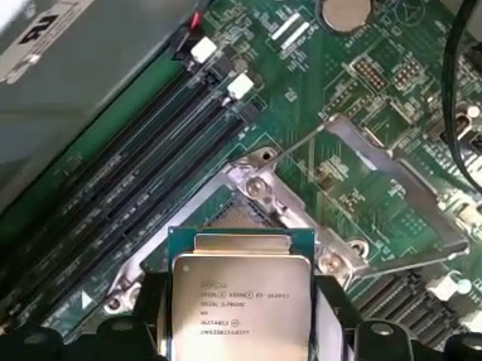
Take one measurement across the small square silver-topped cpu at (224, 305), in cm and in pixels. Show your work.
True size: about 3.9 cm
Edges: (172, 305), (311, 305)
Size in the image = 311 - 172 = 139 px
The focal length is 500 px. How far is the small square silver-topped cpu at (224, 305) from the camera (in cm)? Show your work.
Depth = focal length * true size / size in the image = 500 * 3.9 / 139 = 14.0 cm
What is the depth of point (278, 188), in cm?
20.5
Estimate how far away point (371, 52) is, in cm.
20.9
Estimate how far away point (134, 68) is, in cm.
20.9
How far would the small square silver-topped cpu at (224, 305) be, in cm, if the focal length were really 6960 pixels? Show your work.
Depth = focal length * true size / size in the image = 6960 * 3.9 / 139 = 195.3 cm
